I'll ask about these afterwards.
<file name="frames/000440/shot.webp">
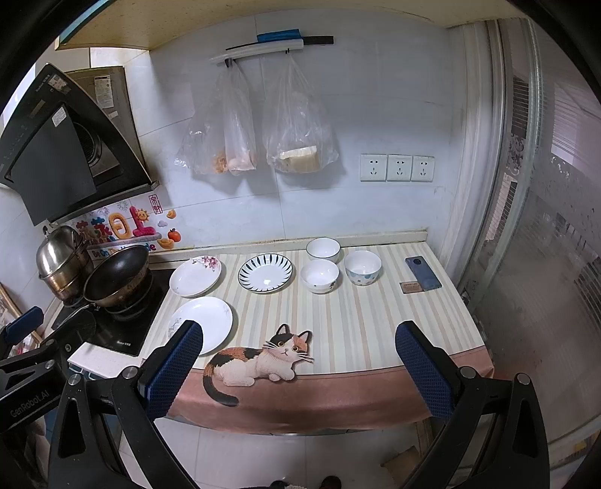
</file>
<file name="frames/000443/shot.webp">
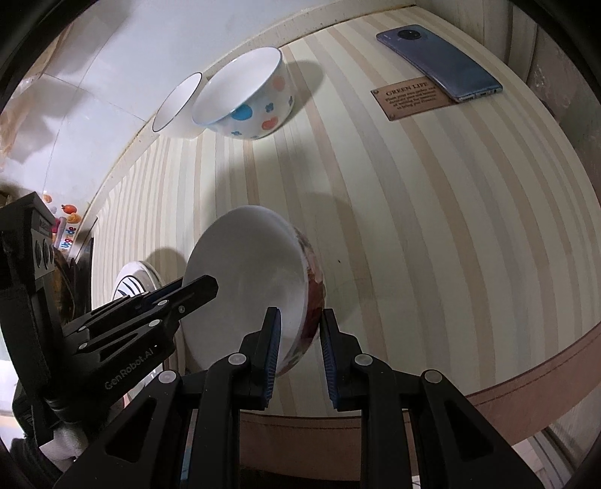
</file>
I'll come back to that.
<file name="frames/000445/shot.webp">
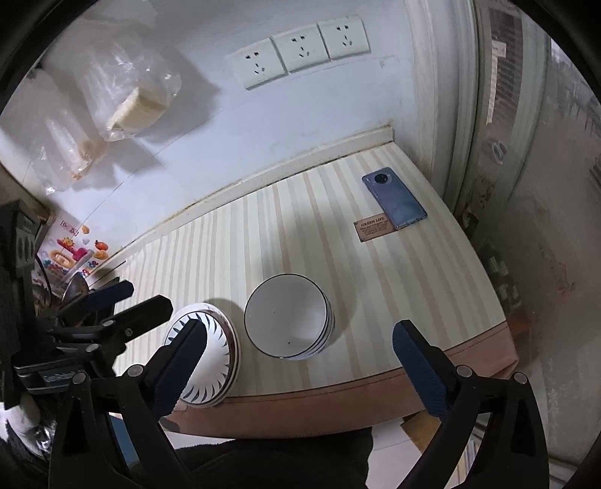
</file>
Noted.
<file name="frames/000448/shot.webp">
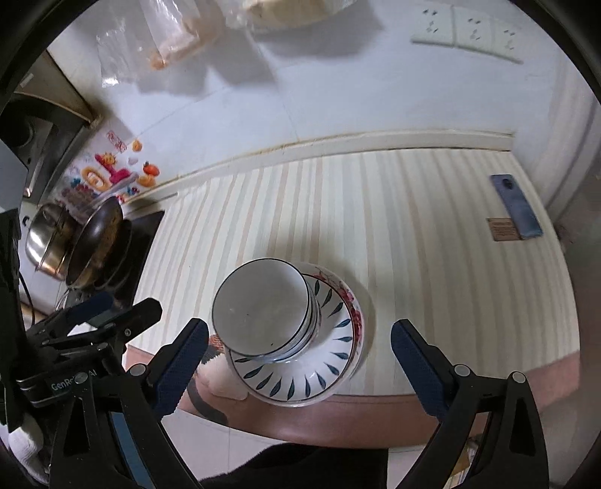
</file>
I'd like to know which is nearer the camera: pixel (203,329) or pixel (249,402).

Pixel (203,329).

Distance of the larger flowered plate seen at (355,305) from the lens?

29 cm.

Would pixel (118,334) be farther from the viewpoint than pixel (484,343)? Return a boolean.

False

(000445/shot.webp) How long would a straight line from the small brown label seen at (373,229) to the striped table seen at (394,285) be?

12 cm.

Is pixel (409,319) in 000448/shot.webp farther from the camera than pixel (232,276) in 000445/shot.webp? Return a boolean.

False

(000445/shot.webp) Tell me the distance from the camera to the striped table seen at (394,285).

36 cm.

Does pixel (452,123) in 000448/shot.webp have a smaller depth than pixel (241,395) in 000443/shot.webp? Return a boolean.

False

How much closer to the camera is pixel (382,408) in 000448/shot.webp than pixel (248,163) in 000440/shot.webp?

30 cm.

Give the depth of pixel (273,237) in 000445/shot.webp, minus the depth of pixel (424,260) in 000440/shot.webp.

-25 cm.

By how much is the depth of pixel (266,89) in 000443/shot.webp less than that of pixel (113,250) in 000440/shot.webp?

71 cm.

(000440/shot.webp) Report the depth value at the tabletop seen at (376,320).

59 cm.

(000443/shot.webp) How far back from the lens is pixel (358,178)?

17 cm.

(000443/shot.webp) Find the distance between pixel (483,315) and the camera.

12 cm.

